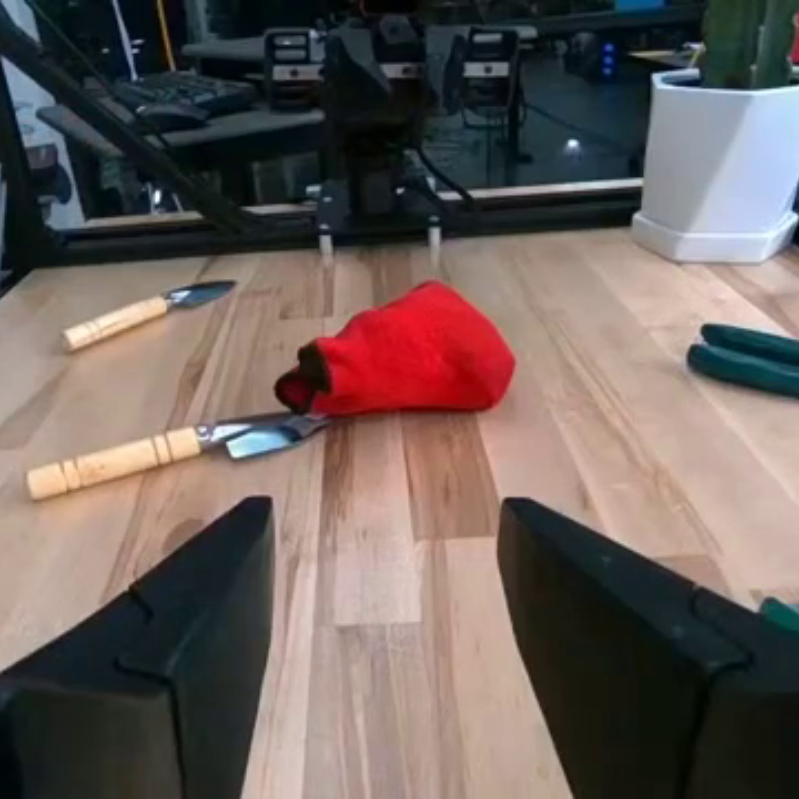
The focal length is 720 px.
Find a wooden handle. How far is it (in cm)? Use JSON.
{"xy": [58, 478], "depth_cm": 38.2}
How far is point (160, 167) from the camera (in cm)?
69.9
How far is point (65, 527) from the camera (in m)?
0.362
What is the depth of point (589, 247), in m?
0.661
